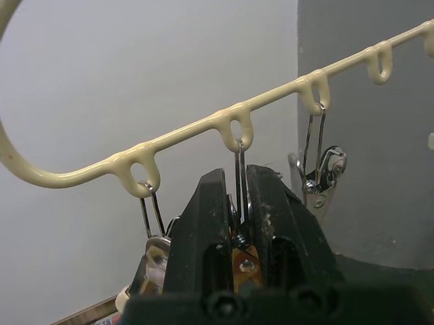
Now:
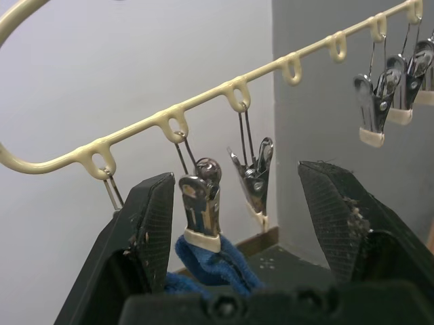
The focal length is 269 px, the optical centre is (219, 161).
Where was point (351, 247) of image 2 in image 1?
on the gripper
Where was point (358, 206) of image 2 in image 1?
on the gripper
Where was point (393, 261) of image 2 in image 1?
on the gripper
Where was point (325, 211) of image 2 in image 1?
on the gripper
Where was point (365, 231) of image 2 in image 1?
on the gripper
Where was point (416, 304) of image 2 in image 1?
on the gripper
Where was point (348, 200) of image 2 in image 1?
on the gripper
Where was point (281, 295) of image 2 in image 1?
on the gripper
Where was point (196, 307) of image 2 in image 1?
on the gripper
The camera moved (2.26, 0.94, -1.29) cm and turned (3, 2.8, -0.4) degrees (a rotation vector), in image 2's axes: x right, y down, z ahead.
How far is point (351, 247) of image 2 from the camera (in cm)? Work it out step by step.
Same point in image 1: it moves with the camera, so can't triangulate
Estimated depth ~ 6.9 cm
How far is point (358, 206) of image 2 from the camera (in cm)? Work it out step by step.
Same point in image 1: it moves with the camera, so can't triangulate
Estimated depth ~ 7.0 cm
